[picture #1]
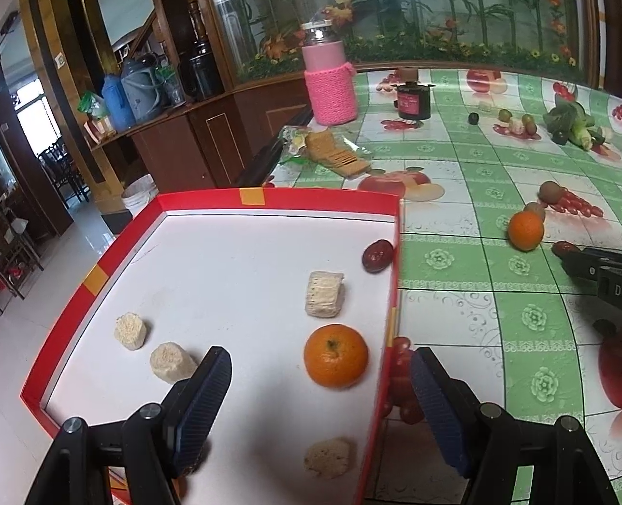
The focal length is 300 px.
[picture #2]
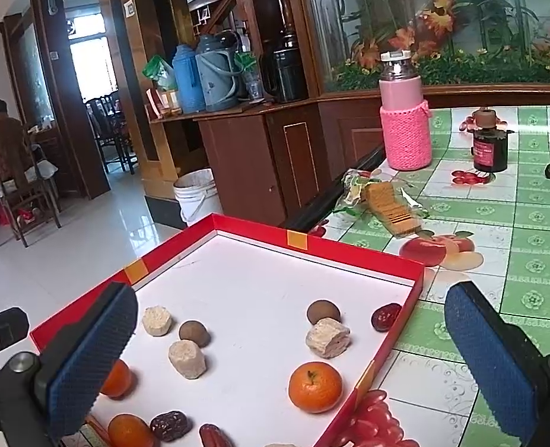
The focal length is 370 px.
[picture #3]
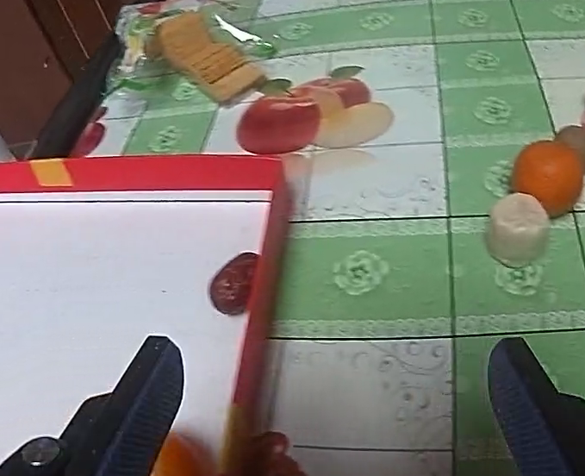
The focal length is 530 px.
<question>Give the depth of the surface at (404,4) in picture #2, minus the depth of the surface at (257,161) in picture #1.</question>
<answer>73.5 cm.</answer>
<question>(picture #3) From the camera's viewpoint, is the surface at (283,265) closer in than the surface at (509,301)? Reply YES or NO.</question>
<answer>NO.</answer>
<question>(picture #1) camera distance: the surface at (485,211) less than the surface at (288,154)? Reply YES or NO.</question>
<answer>YES.</answer>
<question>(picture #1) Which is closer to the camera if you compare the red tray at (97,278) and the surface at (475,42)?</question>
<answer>The red tray at (97,278).</answer>
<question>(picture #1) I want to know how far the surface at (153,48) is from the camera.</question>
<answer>132.2 cm.</answer>
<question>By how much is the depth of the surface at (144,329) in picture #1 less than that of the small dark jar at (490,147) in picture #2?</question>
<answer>26.8 cm.</answer>
